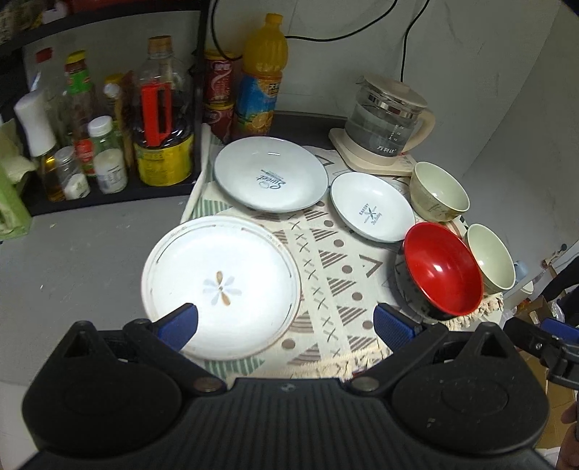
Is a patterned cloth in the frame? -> Yes
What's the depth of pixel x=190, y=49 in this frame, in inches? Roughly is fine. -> Approximately 15 in
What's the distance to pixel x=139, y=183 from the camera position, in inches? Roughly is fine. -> Approximately 16 in
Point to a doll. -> No doll visible
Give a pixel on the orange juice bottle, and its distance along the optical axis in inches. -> x=261, y=76, 16 in
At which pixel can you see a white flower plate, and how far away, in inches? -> x=220, y=285, 14 in
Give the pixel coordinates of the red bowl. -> x=443, y=273
